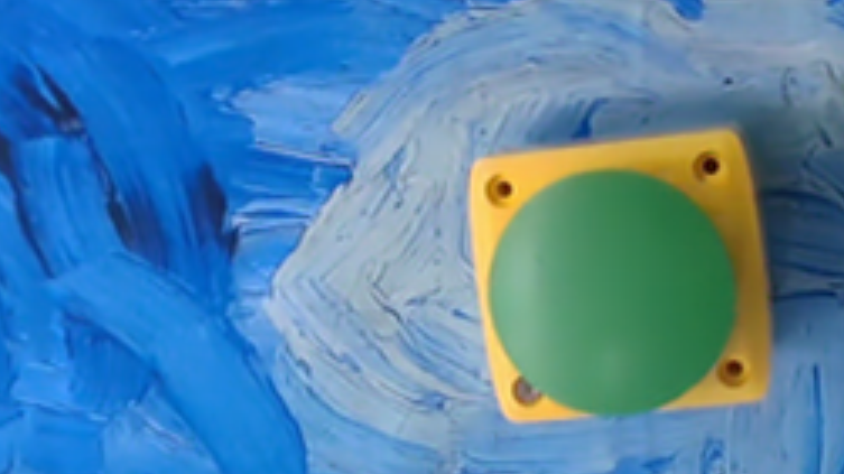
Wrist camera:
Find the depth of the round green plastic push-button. 14.0 inches
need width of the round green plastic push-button 2.3 inches
